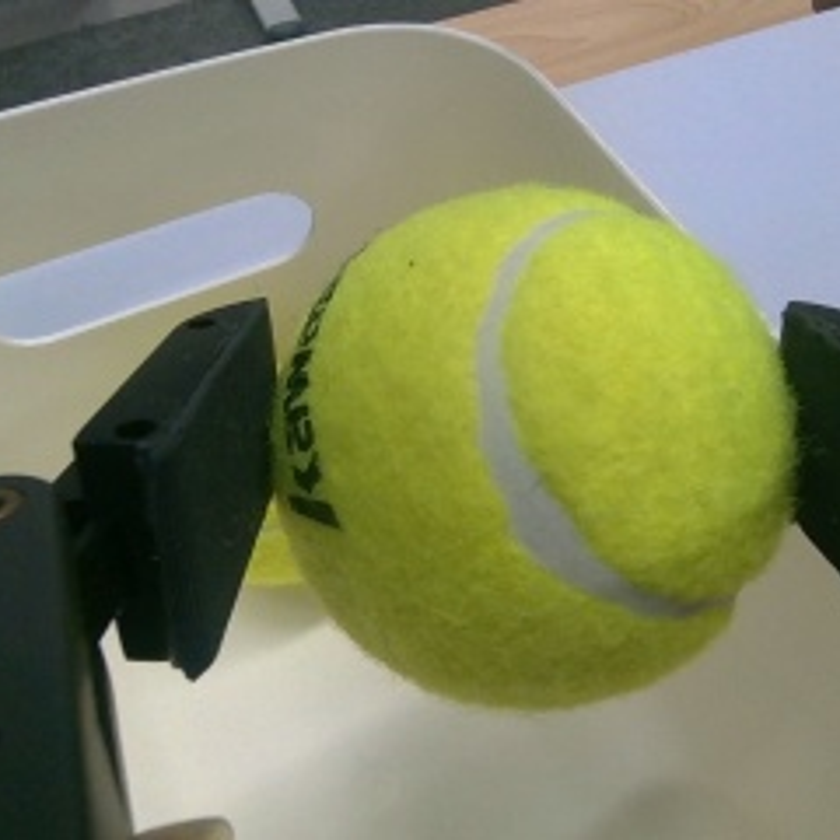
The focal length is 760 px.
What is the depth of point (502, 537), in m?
0.08
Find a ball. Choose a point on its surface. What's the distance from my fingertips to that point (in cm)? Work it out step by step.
Where the fingertips would meet: at (508, 386), depth ≈ 10.8 cm
Ball: at (540, 435), depth ≈ 8.3 cm
Ahead = object depth - fingertip depth = 8.3 - 10.8 = -2.5 cm
Right of the fingertips ≈ 0.2 cm
Down from the fingertips ≈ 0.6 cm
Total distance = √(ahead² + right² + down²) = √((-2.5)² + 0.2² + 0.6²) = 2.6 cm
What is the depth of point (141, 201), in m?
0.17
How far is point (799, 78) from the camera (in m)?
0.40
